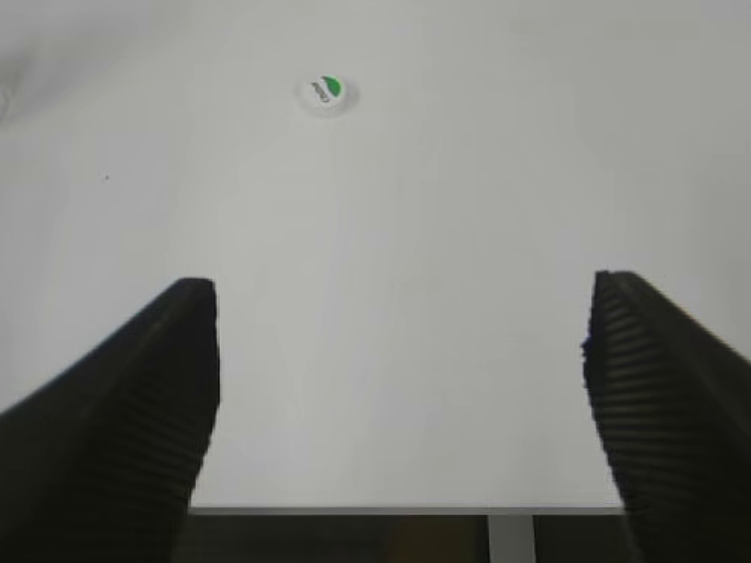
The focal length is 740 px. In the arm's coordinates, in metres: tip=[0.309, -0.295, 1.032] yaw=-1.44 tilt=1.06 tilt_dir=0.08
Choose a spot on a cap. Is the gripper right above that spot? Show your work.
Cap: pixel (325, 94)
Going straight down, the gripper lands: below the picture
Offset right in the picture ≈ -0.026 m
Offset up in the picture ≈ 0.289 m
Picture right, in the arm's axes = (cos(yaw), sin(yaw)) = (cos(-1.44), sin(-1.44)) = (0.130, -0.991)
Picture up, in the arm's axes = (-sin(yaw), cos(yaw)) = (0.991, 0.130)
Move = offset right × picture right + offset up × picture up = -0.026 × (0.130, -0.991) + 0.289 × (0.991, 0.130) = (0.283, 0.063) m
Target = tip + move = (0.309, -0.295) + (0.283, 0.063) = (0.592, -0.232) m
Distance to move = √(0.283² + 0.063²) = 0.290 m
Lined up (within 0.02 m)? 0.290 ≥ 0.02, so no
